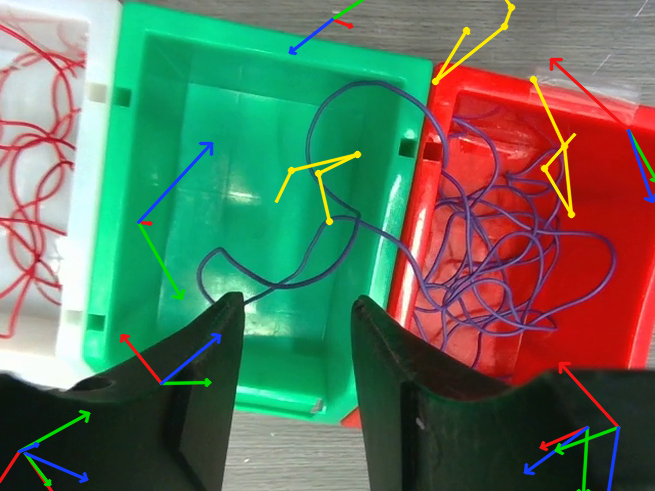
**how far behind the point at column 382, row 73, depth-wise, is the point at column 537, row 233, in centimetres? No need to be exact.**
approximately 9 cm

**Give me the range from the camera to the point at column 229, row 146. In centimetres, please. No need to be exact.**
approximately 24 cm

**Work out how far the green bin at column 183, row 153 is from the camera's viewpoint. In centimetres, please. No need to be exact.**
approximately 24 cm

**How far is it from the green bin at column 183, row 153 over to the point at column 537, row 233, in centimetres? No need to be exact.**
approximately 20 cm

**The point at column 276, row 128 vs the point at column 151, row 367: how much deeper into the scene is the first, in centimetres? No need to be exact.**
approximately 16 cm

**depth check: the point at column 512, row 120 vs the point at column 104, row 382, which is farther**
the point at column 512, row 120

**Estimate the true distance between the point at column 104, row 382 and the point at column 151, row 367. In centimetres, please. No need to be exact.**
approximately 1 cm

